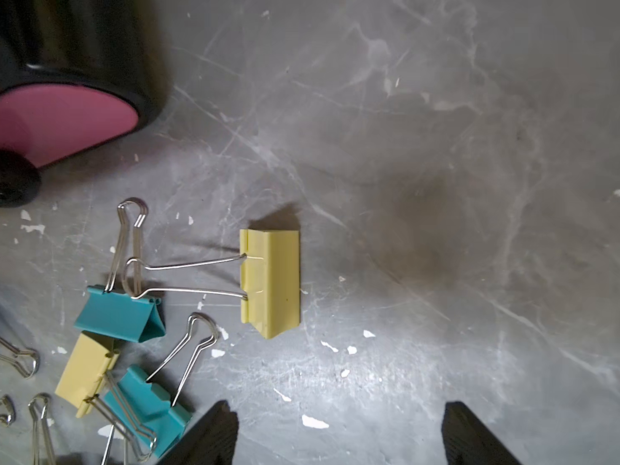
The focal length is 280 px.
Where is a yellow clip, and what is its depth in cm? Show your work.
Pixel: (94, 357)
Edges: (66, 364), (103, 382)
Span in pixels = sqrt((103 - 66)**2 + (382 - 364)**2) = 41 px
Real span ~ 2.8 cm
Distance = focal length * real span / span in pixels = 280 * 2.8 / 41 = 19.1 cm
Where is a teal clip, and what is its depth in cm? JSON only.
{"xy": [119, 317], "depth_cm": 17.7}
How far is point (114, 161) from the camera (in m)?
0.184
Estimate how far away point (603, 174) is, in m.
0.124
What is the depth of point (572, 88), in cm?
12.4
